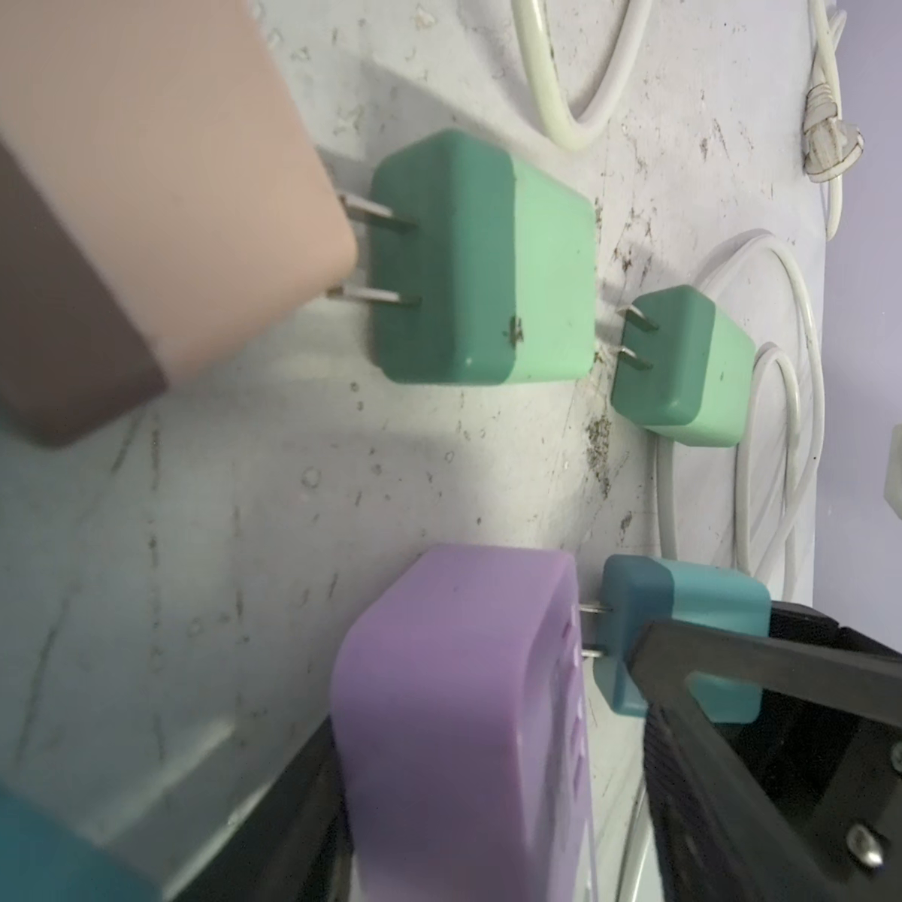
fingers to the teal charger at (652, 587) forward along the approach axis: 5.3 cm.
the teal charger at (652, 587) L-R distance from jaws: Right 4.3 cm.
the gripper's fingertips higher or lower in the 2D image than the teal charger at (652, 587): Lower.
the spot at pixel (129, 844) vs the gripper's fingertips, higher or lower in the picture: Lower.
